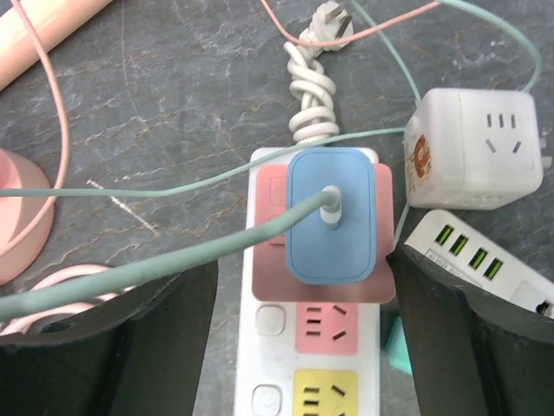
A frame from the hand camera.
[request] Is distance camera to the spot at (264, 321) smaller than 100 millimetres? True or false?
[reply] False.
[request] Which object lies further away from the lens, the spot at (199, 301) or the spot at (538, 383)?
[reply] The spot at (199, 301).
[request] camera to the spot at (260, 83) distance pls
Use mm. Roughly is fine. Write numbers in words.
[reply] Two hundred seventy-eight millimetres.
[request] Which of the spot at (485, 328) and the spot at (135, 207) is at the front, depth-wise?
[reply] The spot at (485, 328).
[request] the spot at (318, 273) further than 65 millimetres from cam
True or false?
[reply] True.
